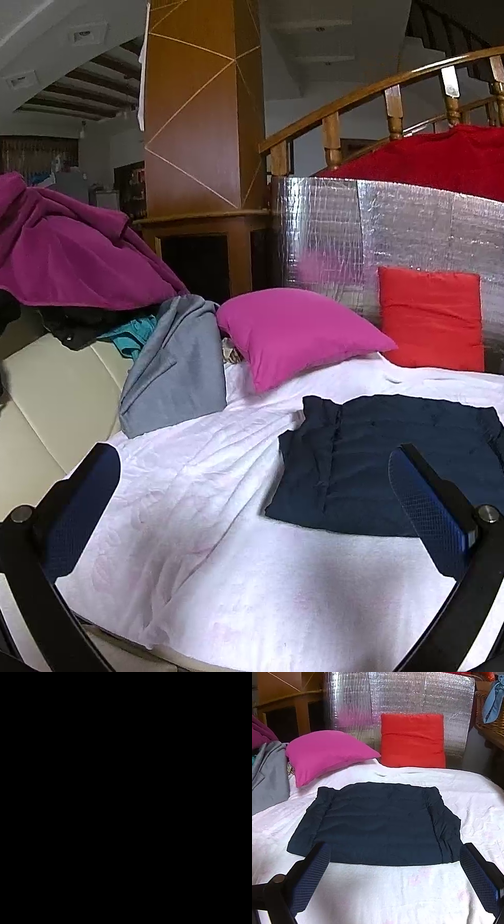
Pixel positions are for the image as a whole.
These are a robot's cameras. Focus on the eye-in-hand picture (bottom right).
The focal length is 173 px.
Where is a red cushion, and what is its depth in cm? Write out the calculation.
Position in the image: (413, 741)
Edge pixels: (380, 740), (444, 741)
Size in the image = sqrt((444 - 380)**2 + (741 - 740)**2) = 64 px
Actual size ~ 39.2 cm
Distance from the camera = focal length * actual size / size in the image = 173 * 39.2 / 64 = 106.0 cm
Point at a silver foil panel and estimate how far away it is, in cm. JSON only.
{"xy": [399, 694], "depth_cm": 97.5}
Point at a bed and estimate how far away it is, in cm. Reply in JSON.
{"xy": [396, 899], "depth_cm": 34.9}
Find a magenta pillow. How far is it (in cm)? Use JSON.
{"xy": [327, 752], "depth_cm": 67.9}
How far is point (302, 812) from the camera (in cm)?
58.1
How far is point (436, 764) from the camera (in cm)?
98.2
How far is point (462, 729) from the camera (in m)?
1.056
